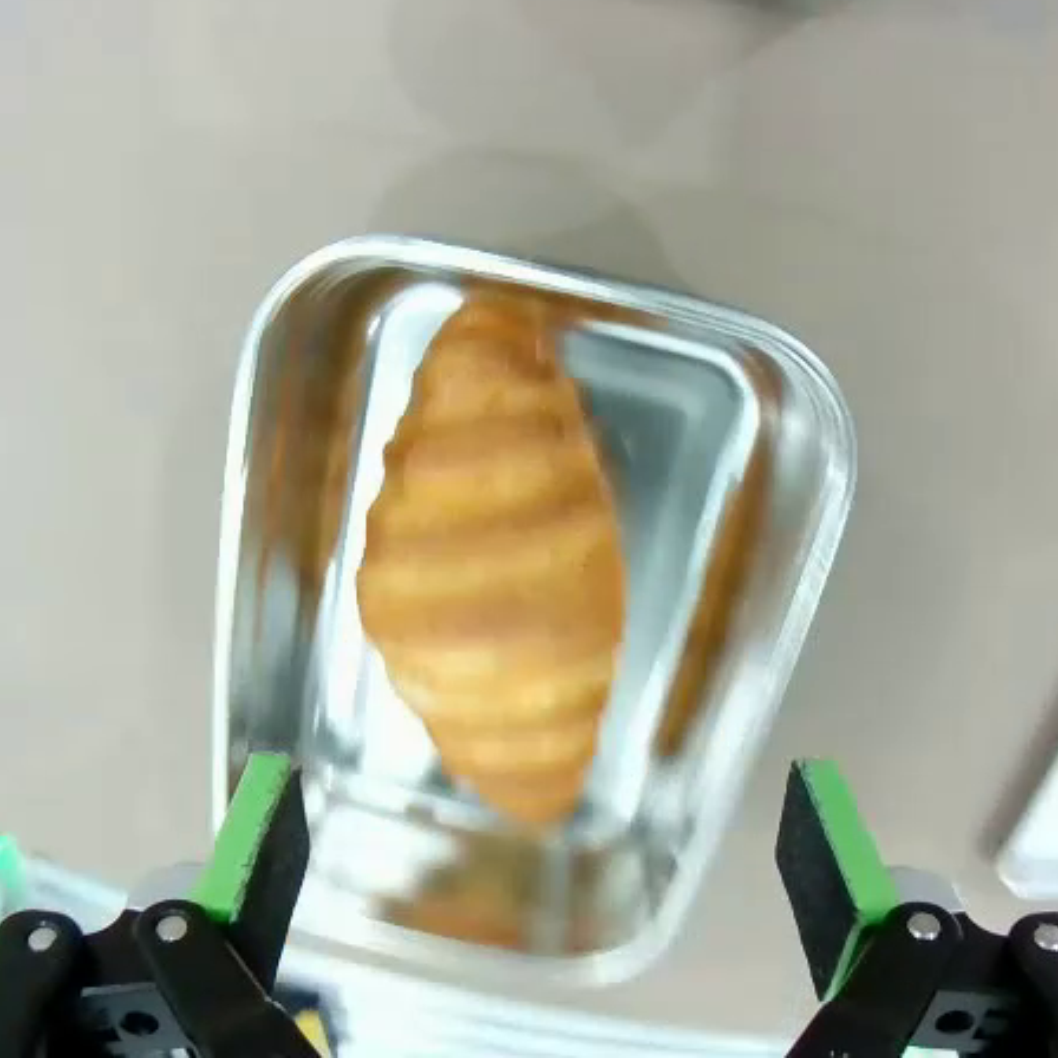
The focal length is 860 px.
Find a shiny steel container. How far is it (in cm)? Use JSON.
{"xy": [721, 421], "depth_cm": 21.7}
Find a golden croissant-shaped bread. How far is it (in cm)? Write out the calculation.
Location: (490, 584)
Edges: (362, 560), (622, 560)
Span in pixels = 622 - 362 = 260 px
Actual span ~ 6.4 cm
Distance = focal length * actual span / span in pixels = 860 * 6.4 / 260 = 21.2 cm
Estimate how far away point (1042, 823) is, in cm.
26.0
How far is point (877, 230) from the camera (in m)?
0.203
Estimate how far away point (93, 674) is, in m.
0.270
